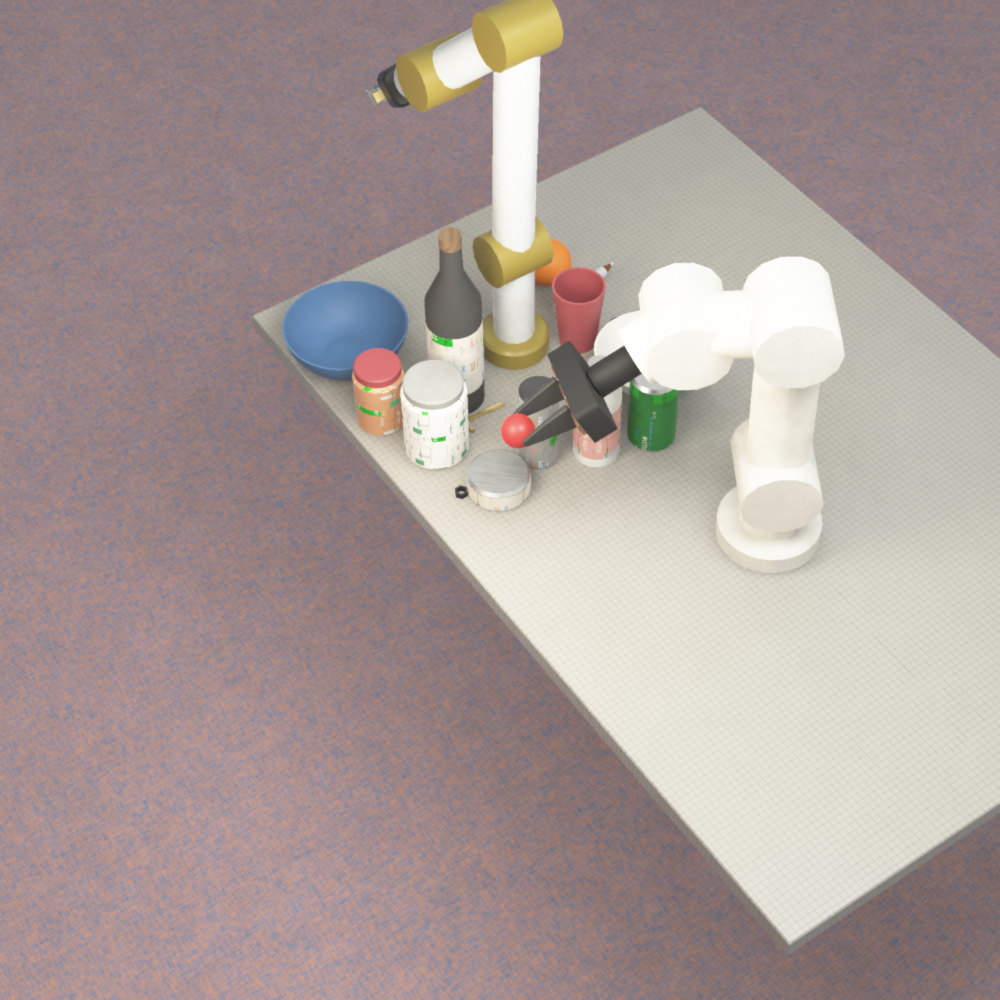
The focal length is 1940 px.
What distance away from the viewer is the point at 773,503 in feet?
7.87

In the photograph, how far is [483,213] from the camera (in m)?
2.94

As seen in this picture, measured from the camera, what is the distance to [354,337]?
2772 millimetres

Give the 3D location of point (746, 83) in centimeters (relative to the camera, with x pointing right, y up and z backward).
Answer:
(53.7, 90.7, -421.8)

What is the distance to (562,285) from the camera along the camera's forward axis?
106.89 inches

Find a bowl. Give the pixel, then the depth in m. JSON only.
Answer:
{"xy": [343, 326], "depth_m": 2.780}

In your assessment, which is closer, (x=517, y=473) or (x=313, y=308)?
(x=517, y=473)

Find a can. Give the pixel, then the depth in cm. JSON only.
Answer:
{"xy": [651, 415], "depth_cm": 256.9}

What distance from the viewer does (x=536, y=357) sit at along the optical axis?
8.935 feet

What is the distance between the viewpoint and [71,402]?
3641mm

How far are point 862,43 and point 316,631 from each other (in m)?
1.95

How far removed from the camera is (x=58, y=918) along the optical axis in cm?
295.2

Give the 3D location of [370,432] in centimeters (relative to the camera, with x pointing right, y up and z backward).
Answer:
(-17.7, 9.2, -264.8)

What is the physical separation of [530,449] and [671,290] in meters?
0.38

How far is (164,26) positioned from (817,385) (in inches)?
100.68

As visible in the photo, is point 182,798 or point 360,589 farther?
point 360,589

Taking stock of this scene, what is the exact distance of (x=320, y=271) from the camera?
12.660ft

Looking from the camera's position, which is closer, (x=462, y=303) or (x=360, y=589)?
(x=462, y=303)

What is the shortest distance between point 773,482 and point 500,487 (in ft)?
1.24
